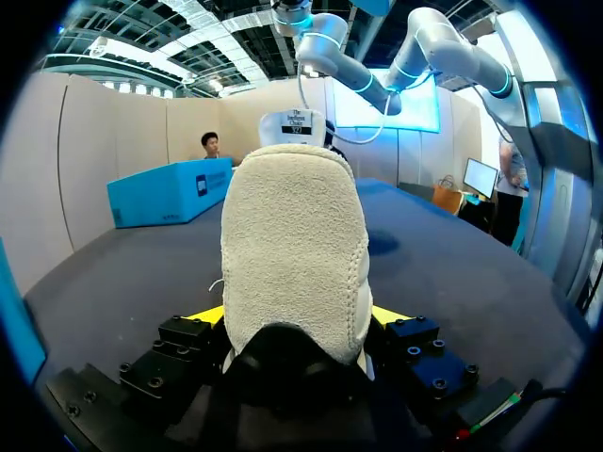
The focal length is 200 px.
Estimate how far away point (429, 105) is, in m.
1.301
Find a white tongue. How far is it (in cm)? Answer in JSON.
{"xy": [296, 237], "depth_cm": 7.2}
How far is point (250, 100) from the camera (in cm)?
212.8
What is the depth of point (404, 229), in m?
0.318
